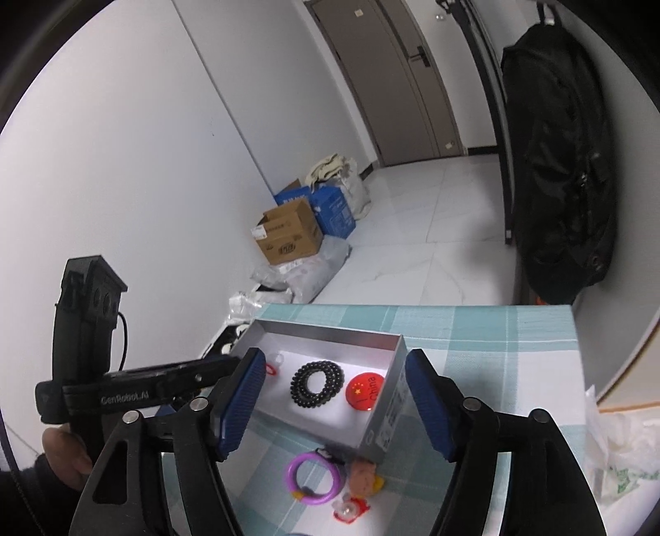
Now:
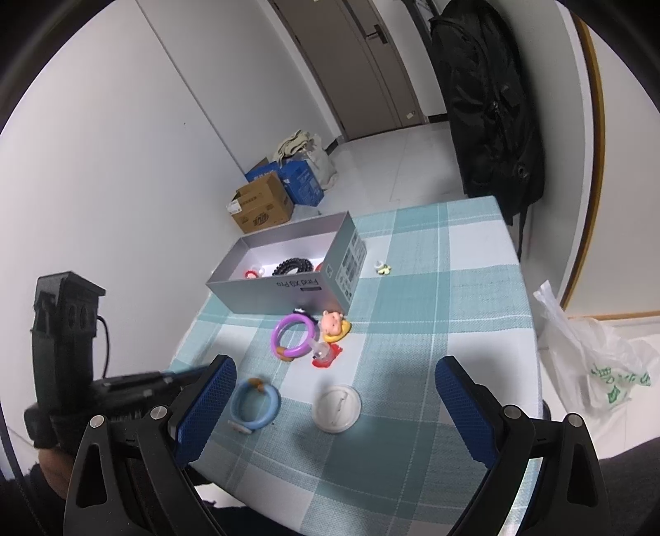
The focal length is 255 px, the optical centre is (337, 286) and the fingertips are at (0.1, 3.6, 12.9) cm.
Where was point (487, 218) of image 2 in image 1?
[563, 345]
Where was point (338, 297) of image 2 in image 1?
[375, 453]
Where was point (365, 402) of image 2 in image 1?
out of view
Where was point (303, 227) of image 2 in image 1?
[338, 334]
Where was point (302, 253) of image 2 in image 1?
[332, 356]
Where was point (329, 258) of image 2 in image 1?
[373, 419]
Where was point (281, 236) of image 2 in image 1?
[310, 334]
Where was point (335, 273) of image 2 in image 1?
[377, 432]
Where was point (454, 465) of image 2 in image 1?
out of view
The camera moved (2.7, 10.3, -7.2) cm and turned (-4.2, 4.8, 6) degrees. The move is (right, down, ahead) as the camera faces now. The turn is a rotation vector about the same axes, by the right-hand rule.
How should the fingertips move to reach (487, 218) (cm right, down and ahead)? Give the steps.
Match in image 1: (563, 345)
Lens distortion: too large to triangulate
Depth by eye ≈ 26.0 cm
Right of the camera ≈ 18.1 cm
Down from the camera ≈ -8.2 cm
Offset = (right, down, depth) − fingertips = (18.1, -8.2, 26.0) − (0.1, 3.6, 12.9) = (18.0, -11.8, 13.1) cm
Between the fingers? no
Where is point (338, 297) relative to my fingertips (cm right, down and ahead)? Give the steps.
Match in image 1: (375, 453)
Lens distortion: too large to triangulate
Depth by eye ≈ 24.3 cm
Right of the camera = (x − centre x) × depth ÷ focal length = (338 − 337) × 24.3 ÷ 255 = 0.1 cm
Down from the camera = (y − centre y) × depth ÷ focal length = (297 − 286) × 24.3 ÷ 255 = 1.0 cm
Offset = (right, down, depth) − fingertips = (0.1, 1.0, 24.3) − (0.1, 3.6, 12.9) = (0.0, -2.6, 11.4) cm
Between the fingers? no
